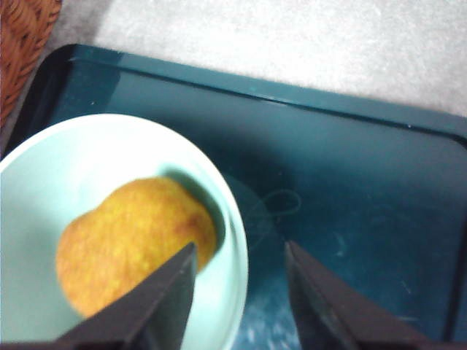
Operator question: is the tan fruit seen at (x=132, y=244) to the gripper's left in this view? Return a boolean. true
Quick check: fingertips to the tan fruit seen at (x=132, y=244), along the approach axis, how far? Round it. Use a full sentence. The axial distance from the jaws to the tan fruit seen at (x=132, y=244) is 0.01 m.
